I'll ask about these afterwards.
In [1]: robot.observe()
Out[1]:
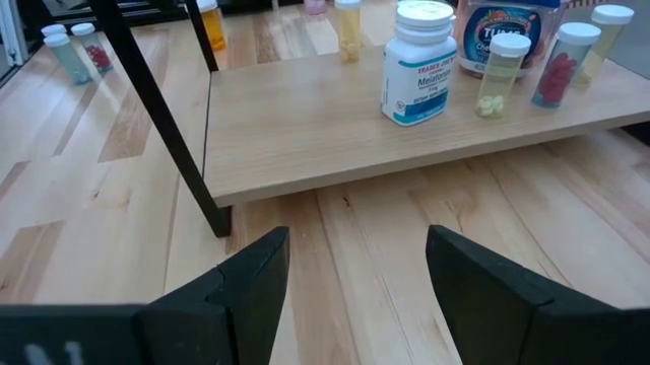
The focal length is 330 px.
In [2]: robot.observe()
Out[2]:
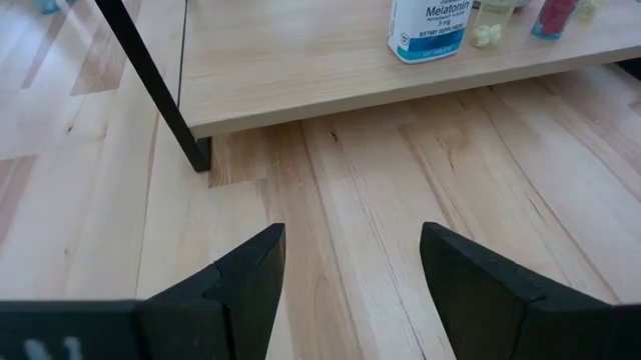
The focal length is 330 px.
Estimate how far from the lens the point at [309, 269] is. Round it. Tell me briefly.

The point at [309, 269] sits about 20 cm away.

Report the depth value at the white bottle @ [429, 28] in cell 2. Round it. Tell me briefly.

22 cm, roughly.

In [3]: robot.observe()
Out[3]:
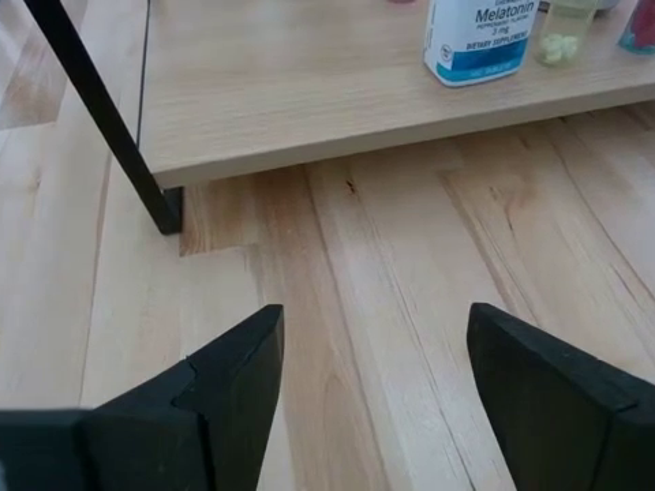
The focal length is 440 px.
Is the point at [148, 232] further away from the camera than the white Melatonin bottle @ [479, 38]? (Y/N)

Y

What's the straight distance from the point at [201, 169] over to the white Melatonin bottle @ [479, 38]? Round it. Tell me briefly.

approx 15 cm

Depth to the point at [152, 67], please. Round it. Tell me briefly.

28 cm from the camera.

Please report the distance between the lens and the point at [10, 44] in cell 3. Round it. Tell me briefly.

40 cm.

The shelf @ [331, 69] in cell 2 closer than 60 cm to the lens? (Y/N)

Y

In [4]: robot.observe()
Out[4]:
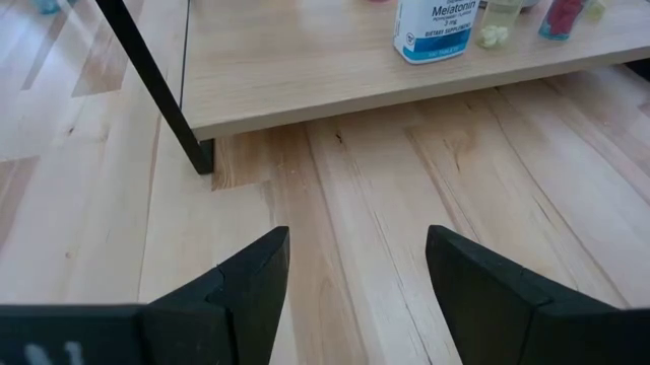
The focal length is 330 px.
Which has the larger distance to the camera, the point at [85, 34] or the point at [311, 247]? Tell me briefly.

I think the point at [85, 34].

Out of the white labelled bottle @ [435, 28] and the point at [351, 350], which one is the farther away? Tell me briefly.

the white labelled bottle @ [435, 28]

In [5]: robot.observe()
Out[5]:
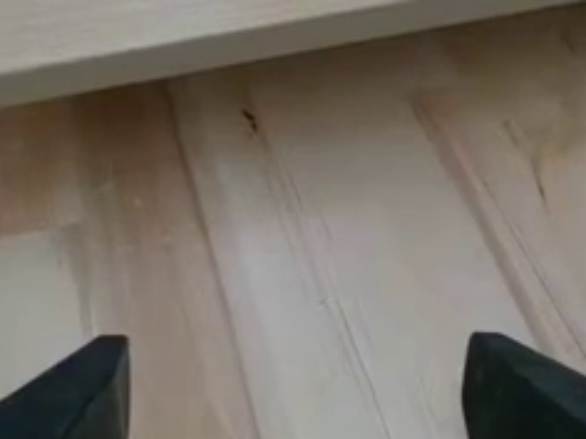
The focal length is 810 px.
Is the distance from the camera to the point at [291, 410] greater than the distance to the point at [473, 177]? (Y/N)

N

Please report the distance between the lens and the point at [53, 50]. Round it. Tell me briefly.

I'd estimate 22 cm.

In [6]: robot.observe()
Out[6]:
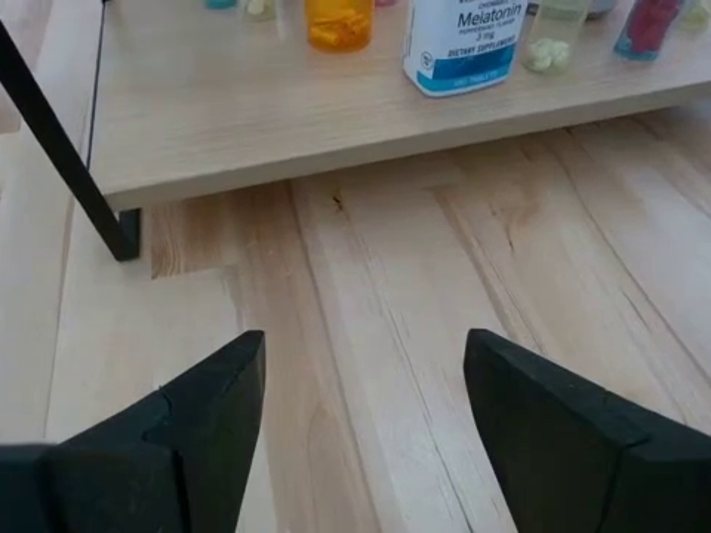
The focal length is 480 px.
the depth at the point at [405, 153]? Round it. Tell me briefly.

Roughly 24 cm.

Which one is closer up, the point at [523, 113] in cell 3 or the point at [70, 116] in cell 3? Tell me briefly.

The point at [523, 113] in cell 3 is in front.

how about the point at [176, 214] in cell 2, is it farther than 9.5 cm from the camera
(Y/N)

Y

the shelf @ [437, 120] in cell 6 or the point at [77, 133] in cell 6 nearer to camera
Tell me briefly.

The shelf @ [437, 120] in cell 6, I think.

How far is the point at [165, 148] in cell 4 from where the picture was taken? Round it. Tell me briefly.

The depth is 27 cm.

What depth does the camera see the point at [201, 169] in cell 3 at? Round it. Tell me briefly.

Estimated at 22 cm.

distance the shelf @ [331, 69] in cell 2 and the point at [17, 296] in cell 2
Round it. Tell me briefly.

Straight line: 25 cm.

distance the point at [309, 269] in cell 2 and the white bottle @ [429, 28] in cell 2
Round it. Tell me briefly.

18 cm or so.

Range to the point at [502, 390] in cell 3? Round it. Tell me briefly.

Depth: 9 cm.

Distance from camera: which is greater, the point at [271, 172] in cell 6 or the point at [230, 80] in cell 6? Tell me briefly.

The point at [230, 80] in cell 6 is farther.

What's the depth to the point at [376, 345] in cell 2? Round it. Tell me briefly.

It's 17 cm away.

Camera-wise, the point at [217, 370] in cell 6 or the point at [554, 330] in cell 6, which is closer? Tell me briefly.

The point at [217, 370] in cell 6, it seems.

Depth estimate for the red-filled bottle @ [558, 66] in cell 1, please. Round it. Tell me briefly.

Approximately 26 cm.

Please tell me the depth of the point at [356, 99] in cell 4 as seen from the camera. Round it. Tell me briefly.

Its depth is about 23 cm.

